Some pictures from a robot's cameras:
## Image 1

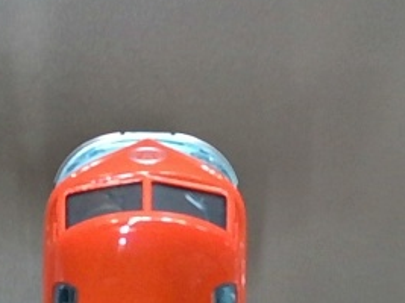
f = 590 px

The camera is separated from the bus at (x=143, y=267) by 123mm.
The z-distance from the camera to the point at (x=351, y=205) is 179mm.
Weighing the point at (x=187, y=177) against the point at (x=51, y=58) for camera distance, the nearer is the point at (x=187, y=177).
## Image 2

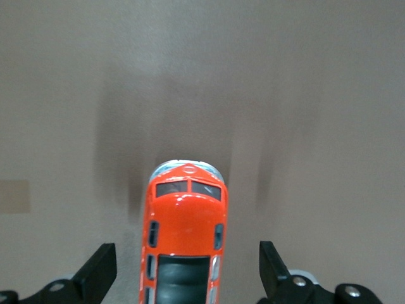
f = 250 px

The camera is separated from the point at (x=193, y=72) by 167mm.
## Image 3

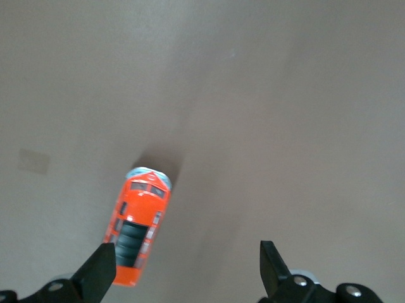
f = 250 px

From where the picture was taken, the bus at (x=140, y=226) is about 240mm away.
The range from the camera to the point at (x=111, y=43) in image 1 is 163mm.
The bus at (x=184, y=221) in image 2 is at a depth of 124mm.
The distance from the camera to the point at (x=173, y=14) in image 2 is 162mm.
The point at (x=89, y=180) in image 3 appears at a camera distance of 273mm.
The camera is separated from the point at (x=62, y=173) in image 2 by 165mm.
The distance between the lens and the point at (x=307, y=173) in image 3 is 319mm.
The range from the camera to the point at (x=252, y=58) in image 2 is 170mm.
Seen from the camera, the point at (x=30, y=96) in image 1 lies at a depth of 163mm.
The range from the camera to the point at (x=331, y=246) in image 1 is 181mm.
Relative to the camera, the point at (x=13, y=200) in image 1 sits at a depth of 167mm.
